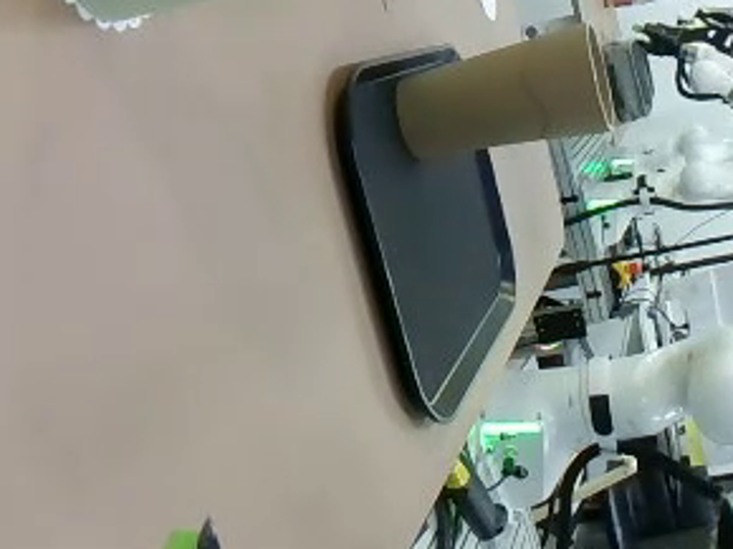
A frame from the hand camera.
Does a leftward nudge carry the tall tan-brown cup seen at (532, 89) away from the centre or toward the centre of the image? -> toward the centre
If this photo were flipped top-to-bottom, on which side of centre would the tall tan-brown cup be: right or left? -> right
